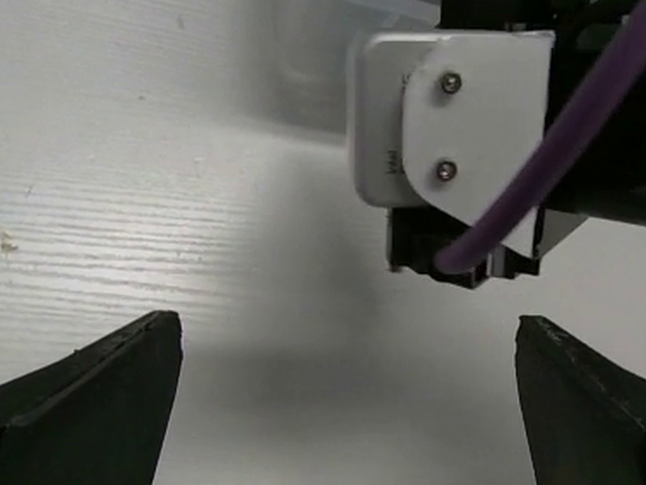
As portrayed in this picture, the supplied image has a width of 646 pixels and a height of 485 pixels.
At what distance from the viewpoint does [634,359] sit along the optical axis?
1.415 feet

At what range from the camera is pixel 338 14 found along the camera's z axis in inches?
12.51

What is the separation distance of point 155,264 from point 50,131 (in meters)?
0.084

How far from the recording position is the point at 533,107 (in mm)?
151

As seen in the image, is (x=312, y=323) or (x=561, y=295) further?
(x=561, y=295)

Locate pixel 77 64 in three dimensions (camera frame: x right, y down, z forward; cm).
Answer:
(-12.6, -9.2, 35.6)

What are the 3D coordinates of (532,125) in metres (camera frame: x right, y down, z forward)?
(0.048, -0.027, 0.152)

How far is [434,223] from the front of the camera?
165mm

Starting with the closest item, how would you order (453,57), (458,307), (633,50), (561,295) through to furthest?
(633,50) → (453,57) → (458,307) → (561,295)

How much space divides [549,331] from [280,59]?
30.5 cm

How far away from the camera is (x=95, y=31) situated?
364 millimetres

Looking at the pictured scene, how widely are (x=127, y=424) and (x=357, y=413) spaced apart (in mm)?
248

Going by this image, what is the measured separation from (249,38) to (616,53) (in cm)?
31.0

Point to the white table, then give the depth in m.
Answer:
[7,93], 0.341 m

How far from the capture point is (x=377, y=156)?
156 millimetres

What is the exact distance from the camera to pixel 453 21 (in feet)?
0.646

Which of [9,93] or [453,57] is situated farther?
[9,93]

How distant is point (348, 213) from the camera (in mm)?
386
